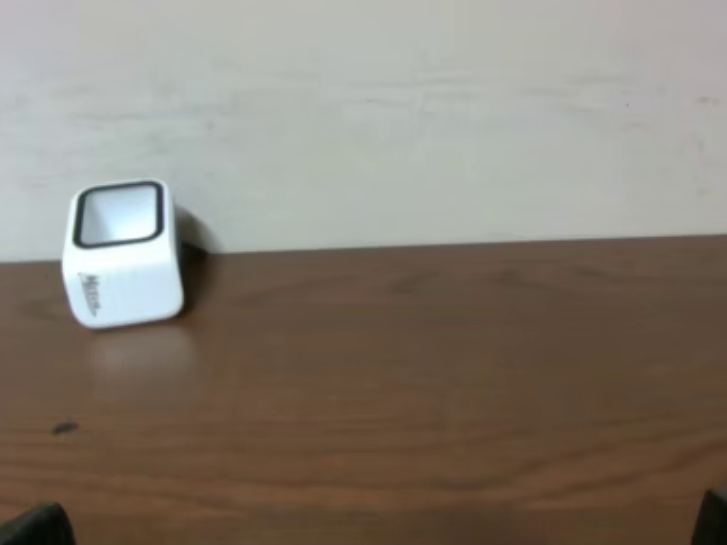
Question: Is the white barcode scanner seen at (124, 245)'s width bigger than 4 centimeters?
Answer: Yes

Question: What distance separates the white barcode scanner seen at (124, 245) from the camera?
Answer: That's 47.9 centimeters.

